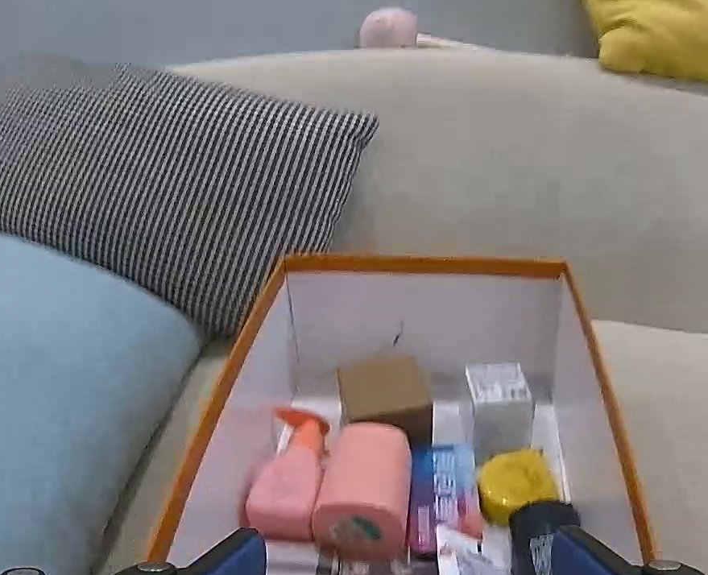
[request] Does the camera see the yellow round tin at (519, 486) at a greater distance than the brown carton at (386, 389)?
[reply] No
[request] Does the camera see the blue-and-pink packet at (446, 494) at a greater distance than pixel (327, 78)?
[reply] No
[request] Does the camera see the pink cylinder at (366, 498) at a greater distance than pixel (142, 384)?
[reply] No
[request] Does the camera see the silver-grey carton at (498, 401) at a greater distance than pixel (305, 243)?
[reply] No
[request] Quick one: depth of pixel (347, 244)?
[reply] 70.3 centimetres from the camera.
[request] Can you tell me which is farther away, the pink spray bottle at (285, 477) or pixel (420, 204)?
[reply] Pixel (420, 204), I'd say.
